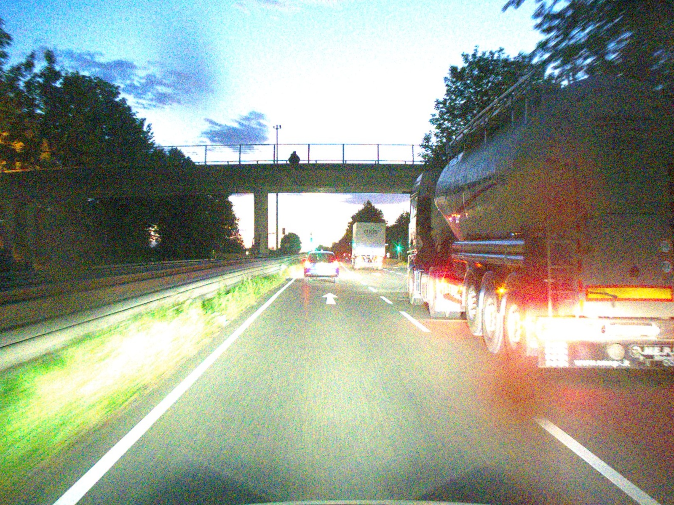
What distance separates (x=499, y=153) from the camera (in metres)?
10.3

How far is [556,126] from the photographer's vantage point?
8207mm

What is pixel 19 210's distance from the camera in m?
44.3

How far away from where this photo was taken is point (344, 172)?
35736 millimetres

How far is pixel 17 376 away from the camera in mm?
5047

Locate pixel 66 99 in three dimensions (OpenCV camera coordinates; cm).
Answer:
(-1878, -1018, 4731)

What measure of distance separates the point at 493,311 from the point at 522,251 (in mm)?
1795

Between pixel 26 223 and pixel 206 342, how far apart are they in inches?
1672

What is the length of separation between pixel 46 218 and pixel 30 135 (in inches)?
285

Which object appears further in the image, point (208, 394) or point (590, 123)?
point (590, 123)

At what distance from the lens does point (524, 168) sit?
883cm

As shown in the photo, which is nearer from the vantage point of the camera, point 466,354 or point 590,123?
point 590,123

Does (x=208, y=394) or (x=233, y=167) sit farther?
(x=233, y=167)

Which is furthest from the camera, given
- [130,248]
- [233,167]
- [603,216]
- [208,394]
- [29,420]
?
[130,248]

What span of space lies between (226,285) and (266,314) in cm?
171

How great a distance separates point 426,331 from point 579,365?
5209 mm

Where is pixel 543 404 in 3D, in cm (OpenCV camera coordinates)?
(205, 145, 678)

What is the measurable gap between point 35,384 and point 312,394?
2.79m

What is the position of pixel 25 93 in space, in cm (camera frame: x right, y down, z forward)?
(-2139, -1044, 4672)

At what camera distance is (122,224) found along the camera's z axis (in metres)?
63.0

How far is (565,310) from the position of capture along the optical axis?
25.9ft

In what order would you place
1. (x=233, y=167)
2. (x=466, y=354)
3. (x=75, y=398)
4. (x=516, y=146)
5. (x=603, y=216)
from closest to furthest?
(x=75, y=398) → (x=603, y=216) → (x=516, y=146) → (x=466, y=354) → (x=233, y=167)

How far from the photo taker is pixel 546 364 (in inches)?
318
